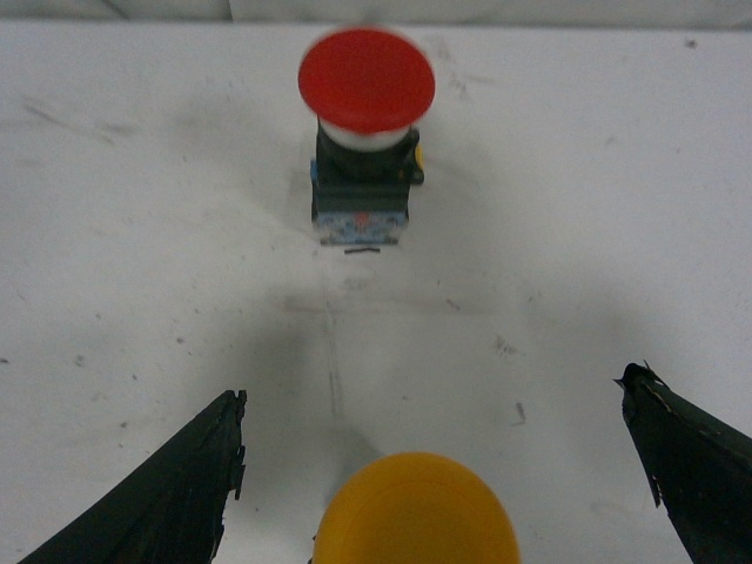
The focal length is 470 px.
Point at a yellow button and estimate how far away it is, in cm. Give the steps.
Pixel: (417, 509)
Edge pixels: (327, 508), (503, 508)
Size in the image = 503 - 327 = 176 px
Physical size ≈ 3.4 cm
Distance from the camera = focal length · physical size / size in the image = 470 · 3.4 / 176 = 9.1 cm
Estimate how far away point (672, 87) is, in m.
0.247
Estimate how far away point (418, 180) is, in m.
0.161
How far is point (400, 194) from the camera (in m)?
0.164
